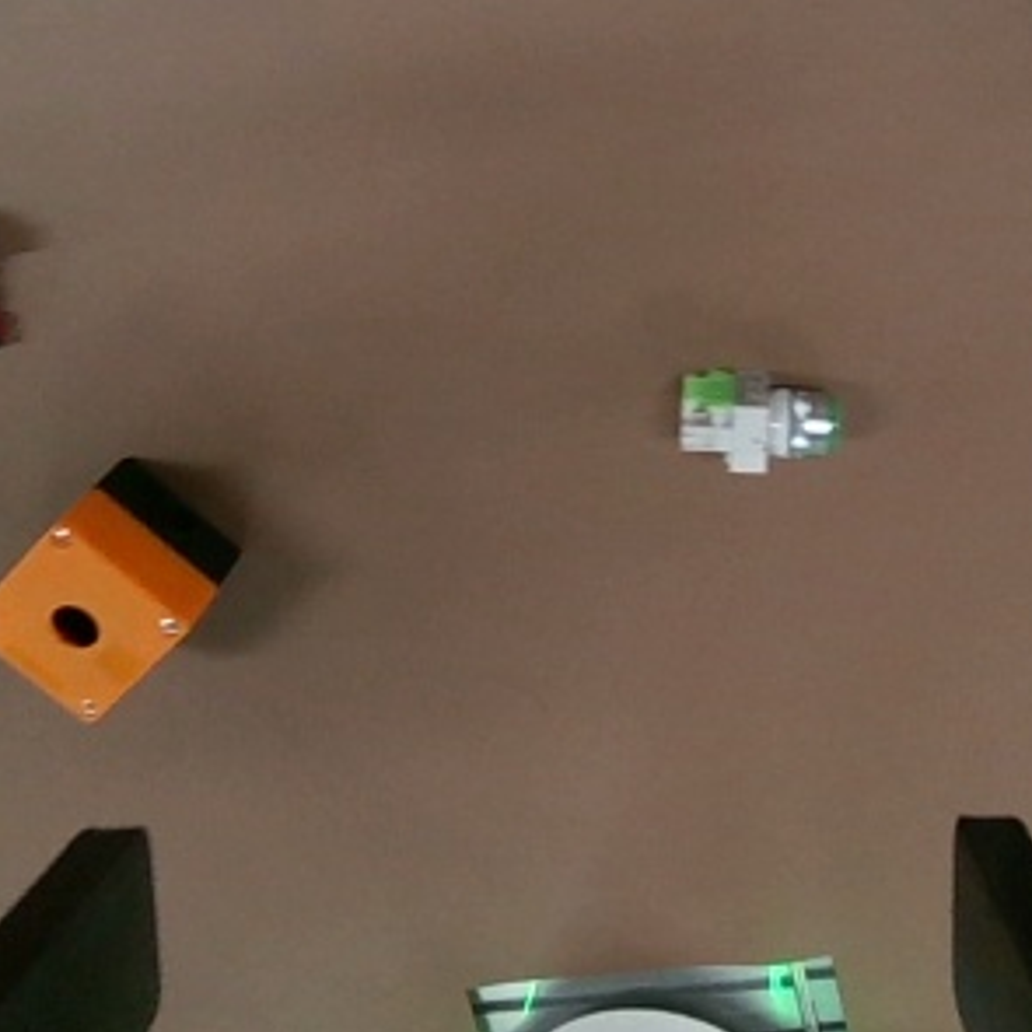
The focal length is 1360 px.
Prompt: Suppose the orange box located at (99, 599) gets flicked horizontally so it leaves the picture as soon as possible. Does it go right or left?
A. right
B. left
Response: B.

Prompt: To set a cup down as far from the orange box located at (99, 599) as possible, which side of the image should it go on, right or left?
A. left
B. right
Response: B.

